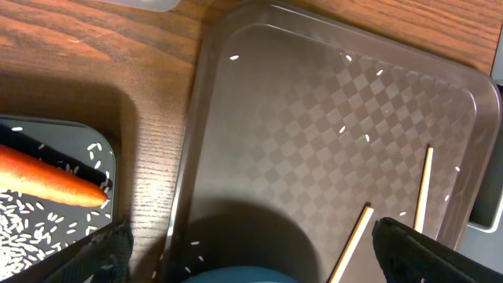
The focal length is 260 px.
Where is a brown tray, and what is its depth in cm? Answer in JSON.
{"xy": [320, 113], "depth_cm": 22.6}
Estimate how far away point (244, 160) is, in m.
0.219
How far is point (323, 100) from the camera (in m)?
0.225
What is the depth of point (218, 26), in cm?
19.1
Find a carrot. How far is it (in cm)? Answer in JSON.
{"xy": [30, 177], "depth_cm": 16.9}
